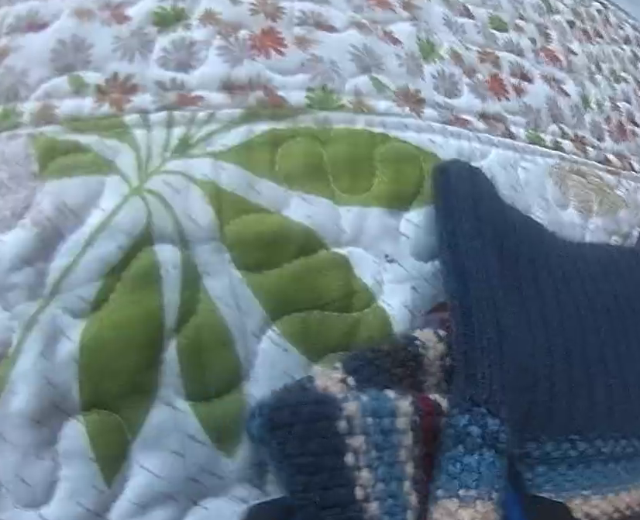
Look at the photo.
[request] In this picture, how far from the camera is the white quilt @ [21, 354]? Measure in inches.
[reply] 3.7 in
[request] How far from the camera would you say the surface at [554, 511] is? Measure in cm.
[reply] 7.7 cm
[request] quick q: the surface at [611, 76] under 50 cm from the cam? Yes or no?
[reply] yes
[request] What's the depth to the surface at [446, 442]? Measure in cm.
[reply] 9.4 cm
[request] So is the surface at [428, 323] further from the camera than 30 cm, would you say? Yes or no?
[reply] no
